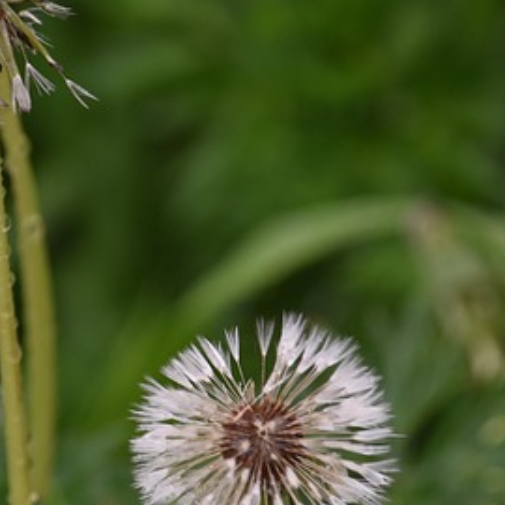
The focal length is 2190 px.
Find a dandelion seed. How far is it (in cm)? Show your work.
Position in the image: (264, 446)
Endpoints: (135, 472), (388, 421)
Span in the image = √((388 - 135)² + (472 - 421)²) = 258 px
Real span ≈ 4.3 cm
Depth = focal length · real span / span in the image = 2190 · 4.3 / 258 = 36.5 cm
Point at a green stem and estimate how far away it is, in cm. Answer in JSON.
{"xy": [14, 446], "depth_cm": 39.7}
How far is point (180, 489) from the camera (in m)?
0.367
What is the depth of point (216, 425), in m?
0.365
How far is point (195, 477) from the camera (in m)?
0.366
